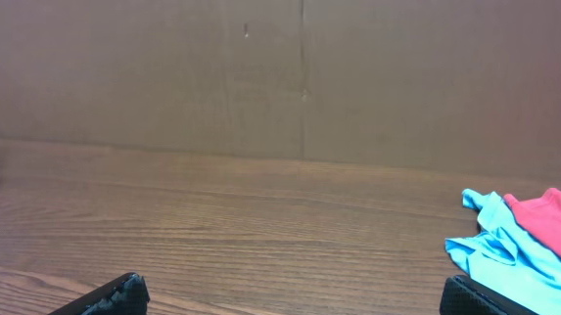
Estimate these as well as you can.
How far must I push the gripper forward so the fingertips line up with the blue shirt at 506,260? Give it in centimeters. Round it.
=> 22 centimeters
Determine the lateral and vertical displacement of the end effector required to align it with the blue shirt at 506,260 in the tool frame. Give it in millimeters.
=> right by 241 millimeters / down by 167 millimeters
